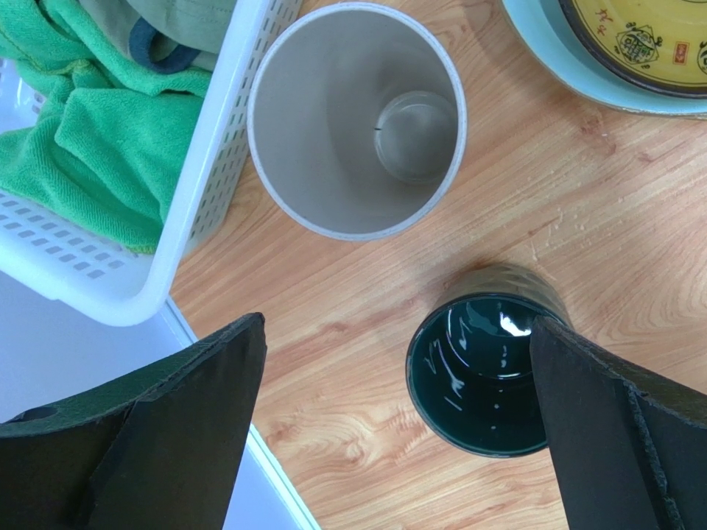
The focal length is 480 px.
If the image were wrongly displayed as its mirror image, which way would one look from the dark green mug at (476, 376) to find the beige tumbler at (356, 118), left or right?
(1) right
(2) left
(1)

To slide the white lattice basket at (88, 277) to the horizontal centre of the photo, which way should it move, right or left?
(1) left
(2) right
(2)

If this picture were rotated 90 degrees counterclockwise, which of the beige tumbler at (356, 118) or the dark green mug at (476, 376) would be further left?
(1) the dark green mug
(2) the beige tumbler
(2)

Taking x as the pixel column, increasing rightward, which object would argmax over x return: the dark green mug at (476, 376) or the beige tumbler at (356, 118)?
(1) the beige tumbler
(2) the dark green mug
(2)

